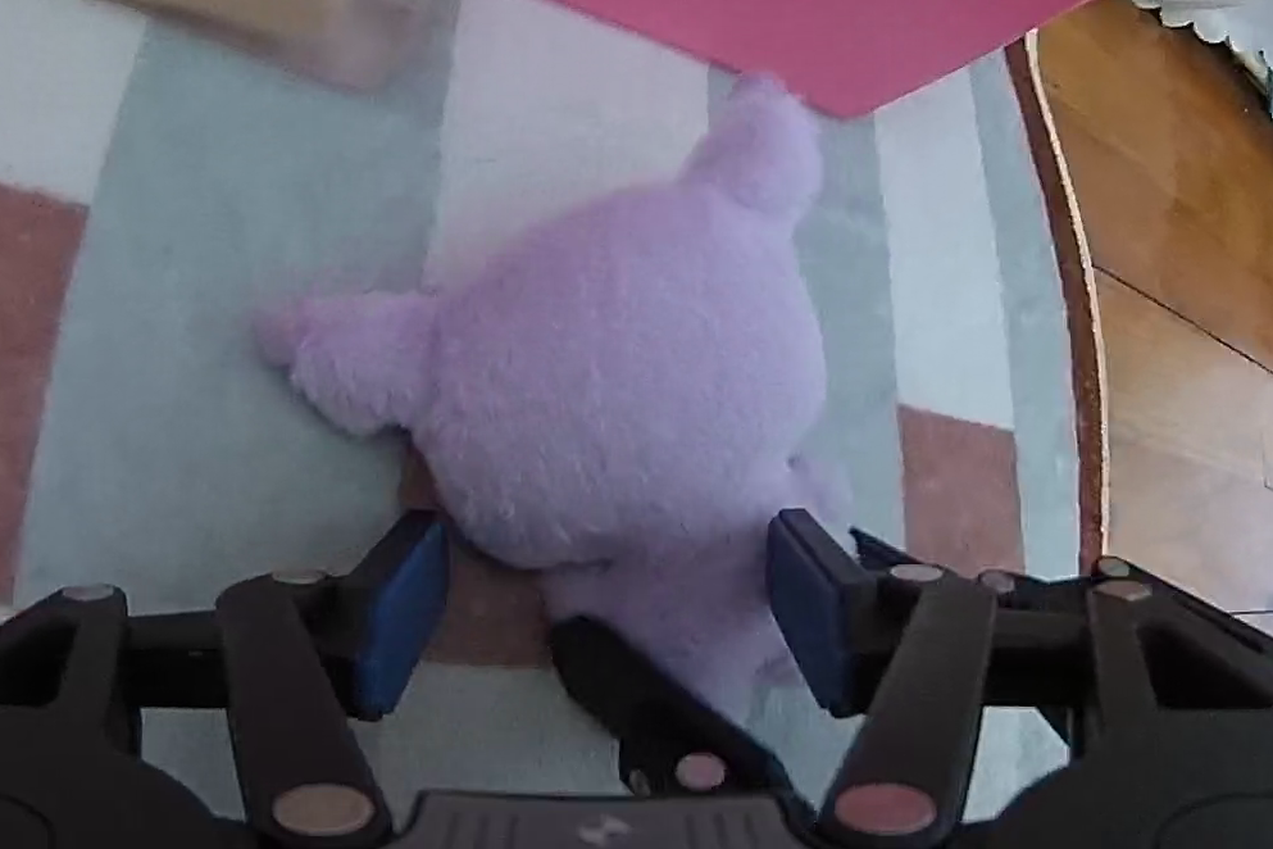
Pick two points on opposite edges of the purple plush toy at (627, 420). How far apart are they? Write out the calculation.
True size ≈ 9.1 cm
Edges: (535, 229), (757, 690)
Apparent size = √((757 − 535)² + (690 − 229)²) = 512 px
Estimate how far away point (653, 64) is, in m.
0.23
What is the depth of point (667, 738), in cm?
13.4
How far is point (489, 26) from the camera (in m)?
0.20
